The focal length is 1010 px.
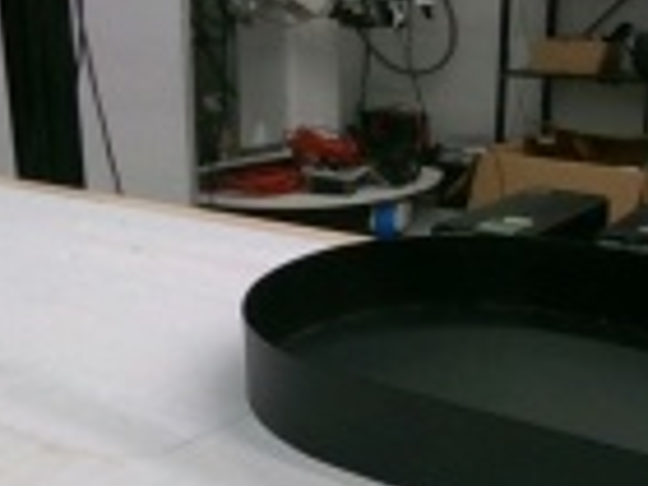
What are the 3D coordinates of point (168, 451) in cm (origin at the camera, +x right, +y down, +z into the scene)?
(-4.6, 6.2, 29.2)

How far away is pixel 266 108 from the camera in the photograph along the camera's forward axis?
348.9cm

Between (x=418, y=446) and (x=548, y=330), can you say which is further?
(x=548, y=330)

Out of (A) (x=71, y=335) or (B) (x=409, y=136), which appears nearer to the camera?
(A) (x=71, y=335)

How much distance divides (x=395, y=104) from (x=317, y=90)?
0.480 m

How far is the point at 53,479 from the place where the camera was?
0.905 feet

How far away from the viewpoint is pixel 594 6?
11.409 ft

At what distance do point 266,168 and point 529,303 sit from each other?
290.4 cm

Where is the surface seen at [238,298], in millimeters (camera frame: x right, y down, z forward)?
(-37, 24, 432)

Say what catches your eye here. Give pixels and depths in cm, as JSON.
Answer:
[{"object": "black oval tray", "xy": [604, 409], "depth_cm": 31.3}]

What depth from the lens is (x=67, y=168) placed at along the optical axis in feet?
5.271

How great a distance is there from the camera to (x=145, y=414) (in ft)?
1.040

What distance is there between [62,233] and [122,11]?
7.028ft

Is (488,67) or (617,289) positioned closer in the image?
(617,289)

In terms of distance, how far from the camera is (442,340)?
1.231 feet

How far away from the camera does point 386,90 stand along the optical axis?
12.837 feet

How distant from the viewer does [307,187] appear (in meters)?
3.249

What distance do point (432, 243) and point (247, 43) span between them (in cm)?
314.9
